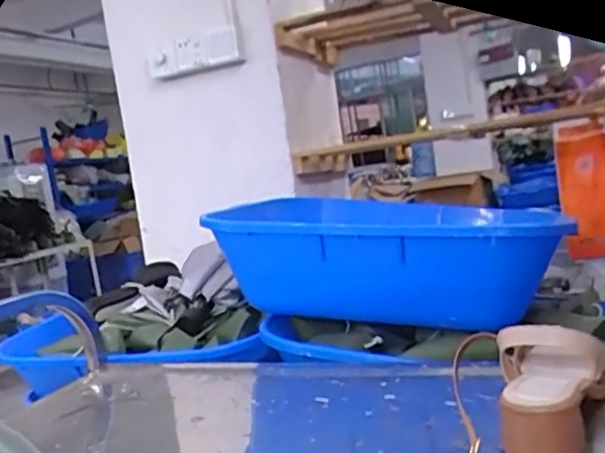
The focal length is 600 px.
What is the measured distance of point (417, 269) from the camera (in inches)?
35.06

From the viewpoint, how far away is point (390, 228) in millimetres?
843

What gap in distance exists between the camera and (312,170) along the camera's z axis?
64.73 inches

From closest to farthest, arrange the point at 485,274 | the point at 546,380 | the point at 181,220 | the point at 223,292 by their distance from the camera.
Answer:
1. the point at 546,380
2. the point at 485,274
3. the point at 223,292
4. the point at 181,220

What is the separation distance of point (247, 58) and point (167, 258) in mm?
568

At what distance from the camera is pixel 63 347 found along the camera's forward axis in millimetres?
1159

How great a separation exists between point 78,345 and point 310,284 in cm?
49.7

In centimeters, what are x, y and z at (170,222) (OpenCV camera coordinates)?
(-36.2, -1.2, 165.0)

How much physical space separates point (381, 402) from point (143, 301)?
2.745 feet

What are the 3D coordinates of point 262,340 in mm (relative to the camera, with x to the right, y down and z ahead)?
(-63, 182, 962)

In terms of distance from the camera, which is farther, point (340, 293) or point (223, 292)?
point (223, 292)

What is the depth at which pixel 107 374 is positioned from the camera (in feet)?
3.235

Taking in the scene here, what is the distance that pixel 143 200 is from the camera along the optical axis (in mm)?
1659

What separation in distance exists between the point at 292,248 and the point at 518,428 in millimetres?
487

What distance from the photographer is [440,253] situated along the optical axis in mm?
866

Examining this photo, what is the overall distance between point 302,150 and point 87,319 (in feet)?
2.610

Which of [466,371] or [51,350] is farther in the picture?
[51,350]

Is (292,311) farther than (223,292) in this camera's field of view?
No

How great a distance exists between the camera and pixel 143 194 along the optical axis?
1.638 metres

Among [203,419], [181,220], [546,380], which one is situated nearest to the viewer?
[546,380]

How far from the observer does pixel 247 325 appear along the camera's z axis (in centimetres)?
125.4

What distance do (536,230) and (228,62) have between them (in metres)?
0.985

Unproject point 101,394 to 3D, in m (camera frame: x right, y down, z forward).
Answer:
(-0.326, 0.273, 0.975)
